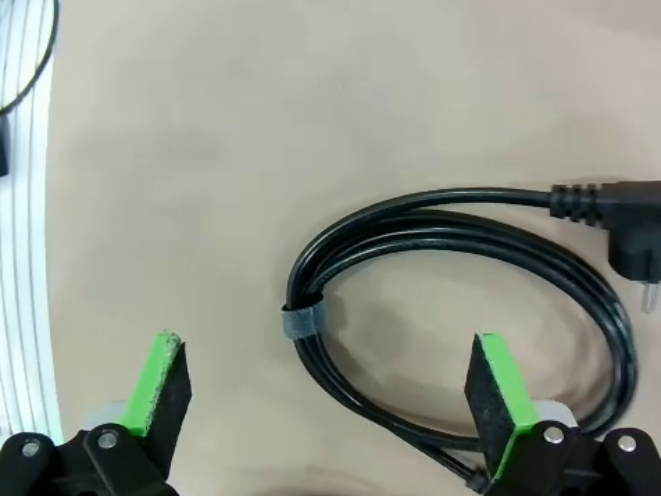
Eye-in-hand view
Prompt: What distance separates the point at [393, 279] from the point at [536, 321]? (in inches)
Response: roughly 2.6 in

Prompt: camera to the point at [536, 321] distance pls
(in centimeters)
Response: 20.2 cm, roughly.

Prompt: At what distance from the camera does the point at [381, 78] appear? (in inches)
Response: Close to 7.9 in.

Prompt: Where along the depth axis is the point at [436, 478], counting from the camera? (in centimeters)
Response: Looks like 23.0 cm.

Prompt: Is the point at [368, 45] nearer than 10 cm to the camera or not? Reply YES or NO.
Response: NO

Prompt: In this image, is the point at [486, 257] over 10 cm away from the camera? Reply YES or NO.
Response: YES

